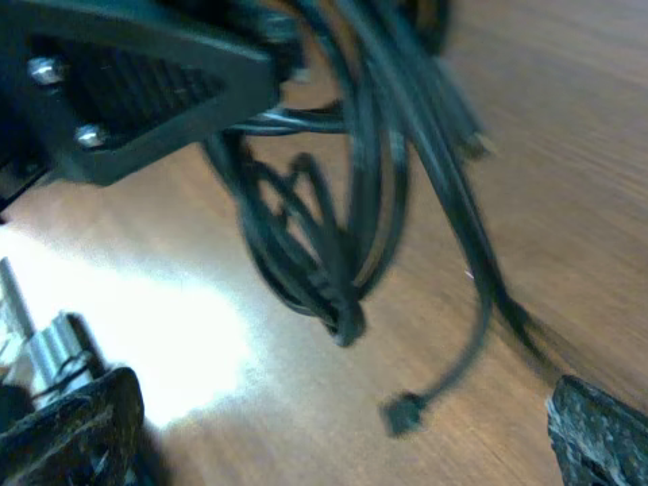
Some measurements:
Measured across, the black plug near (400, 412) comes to 4 centimetres.
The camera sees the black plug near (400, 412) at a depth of 37 centimetres.
